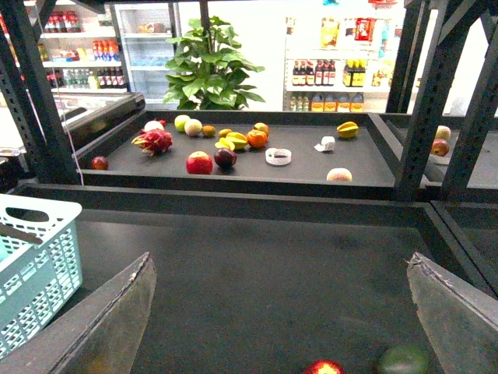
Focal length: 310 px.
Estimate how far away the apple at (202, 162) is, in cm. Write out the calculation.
Actual span ≈ 8.9 cm
Opposite edges: (186, 162), (212, 162)
Span in the image = 212 - 186 = 26 px
Depth = focal length · actual span / span in the image = 310 · 8.9 / 26 = 106.1 cm
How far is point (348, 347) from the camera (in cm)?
55.1
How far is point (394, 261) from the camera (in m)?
0.731
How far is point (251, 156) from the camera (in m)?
1.248
